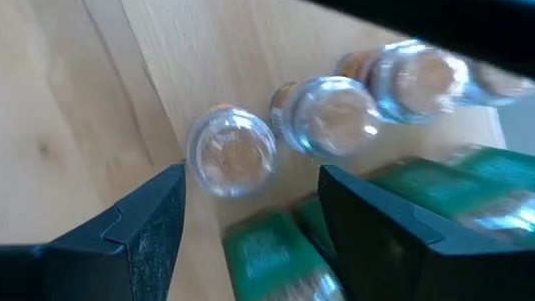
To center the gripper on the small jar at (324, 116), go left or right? Right
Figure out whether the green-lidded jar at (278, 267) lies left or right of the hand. Right
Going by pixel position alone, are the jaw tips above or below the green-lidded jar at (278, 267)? Above
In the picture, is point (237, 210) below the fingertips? Yes
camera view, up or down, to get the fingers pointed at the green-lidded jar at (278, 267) Down
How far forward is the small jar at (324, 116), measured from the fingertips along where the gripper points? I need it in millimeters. 34 mm
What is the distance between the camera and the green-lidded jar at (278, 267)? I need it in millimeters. 132 mm
